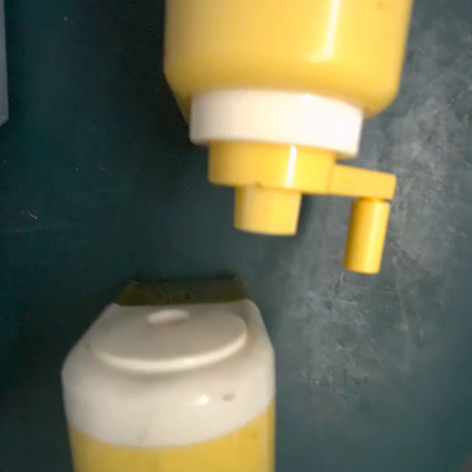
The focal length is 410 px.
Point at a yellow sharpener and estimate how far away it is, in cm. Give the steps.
Location: (272, 174)
Endpoints: (284, 234), (316, 149)
Size in the image = sqrt((316 - 284)**2 + (234 - 149)**2) = 91 px
Physical size ~ 1.8 cm
Depth = focal length * physical size / size in the image = 410 * 1.8 / 91 = 8.1 cm
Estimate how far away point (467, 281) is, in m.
0.163
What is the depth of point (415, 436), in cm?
17.6
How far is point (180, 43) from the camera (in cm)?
7.3
